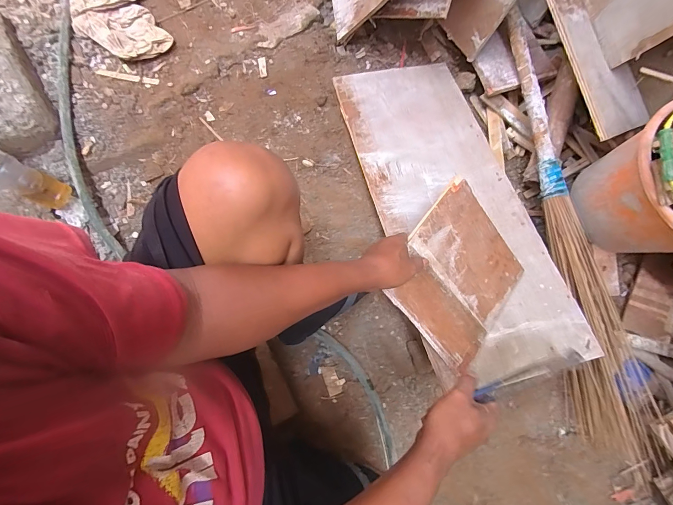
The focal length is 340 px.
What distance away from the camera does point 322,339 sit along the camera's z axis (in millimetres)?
793

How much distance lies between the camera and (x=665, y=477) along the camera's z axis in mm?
657

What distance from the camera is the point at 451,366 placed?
57.7 cm

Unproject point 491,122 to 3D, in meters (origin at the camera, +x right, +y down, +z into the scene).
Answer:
(0.406, -0.341, 0.881)

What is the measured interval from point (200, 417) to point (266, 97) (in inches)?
32.75

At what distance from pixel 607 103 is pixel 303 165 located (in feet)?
2.250

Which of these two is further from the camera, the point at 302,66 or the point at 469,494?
the point at 302,66

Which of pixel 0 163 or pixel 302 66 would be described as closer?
pixel 0 163

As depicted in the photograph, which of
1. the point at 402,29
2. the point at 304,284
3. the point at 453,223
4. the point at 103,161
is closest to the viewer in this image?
the point at 304,284

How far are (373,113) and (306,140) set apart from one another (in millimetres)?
187

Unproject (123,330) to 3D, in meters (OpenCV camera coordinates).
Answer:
(-0.149, 0.054, 0.235)

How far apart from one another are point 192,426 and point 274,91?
0.858 meters

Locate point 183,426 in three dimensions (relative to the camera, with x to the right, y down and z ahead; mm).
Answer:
(-136, 155, 300)

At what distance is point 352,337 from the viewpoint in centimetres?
78.9

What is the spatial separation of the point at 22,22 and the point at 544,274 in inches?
59.44

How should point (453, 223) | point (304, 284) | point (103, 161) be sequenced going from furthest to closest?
point (103, 161) > point (453, 223) > point (304, 284)

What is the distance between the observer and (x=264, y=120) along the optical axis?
897 mm

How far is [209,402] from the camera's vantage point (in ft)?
1.073

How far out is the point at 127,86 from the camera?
923 millimetres

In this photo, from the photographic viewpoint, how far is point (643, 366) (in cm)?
74.8

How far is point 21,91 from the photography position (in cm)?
79.1

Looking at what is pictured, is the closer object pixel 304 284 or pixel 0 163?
pixel 304 284

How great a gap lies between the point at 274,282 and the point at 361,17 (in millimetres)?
796
